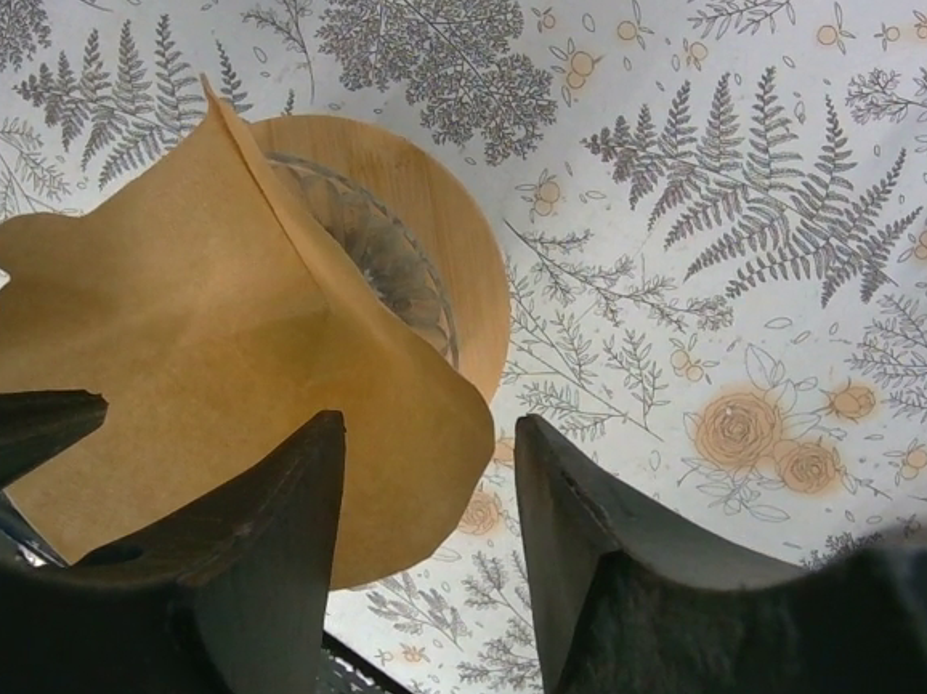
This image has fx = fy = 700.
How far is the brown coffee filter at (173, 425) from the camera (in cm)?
15.9
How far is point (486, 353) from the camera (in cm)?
21.0
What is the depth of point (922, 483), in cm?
34.6
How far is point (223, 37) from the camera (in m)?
0.333
